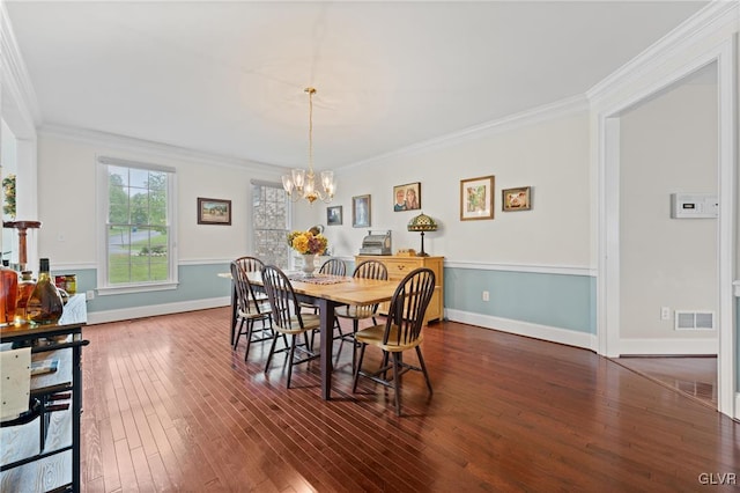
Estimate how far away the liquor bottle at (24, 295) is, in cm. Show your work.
Edges: (28, 270), (22, 320)
Real size ≈ 22.1 cm
Size in pixels = √((28 − 22)² + (320 − 270)²) = 50 px
Focal length ≈ 320 px
Distance = focal length × real size / size in pixels = 320 × 22.1 / 50 = 141.4 cm
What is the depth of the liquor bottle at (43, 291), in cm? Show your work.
Edges: (48, 258), (30, 320)
Real size ≈ 28.0 cm
Size in pixels = √((48 − 30)² + (320 − 258)²) = 65 px
Distance = focal length × real size / size in pixels = 320 × 28.0 / 65 = 137.8 cm
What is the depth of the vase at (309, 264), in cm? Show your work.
Edges: (308, 253), (308, 277)
Real size ≈ 25.2 cm
Size in pixels = 277 − 253 = 24 px
Distance = focal length × real size / size in pixels = 320 × 25.2 / 24 = 336.0 cm
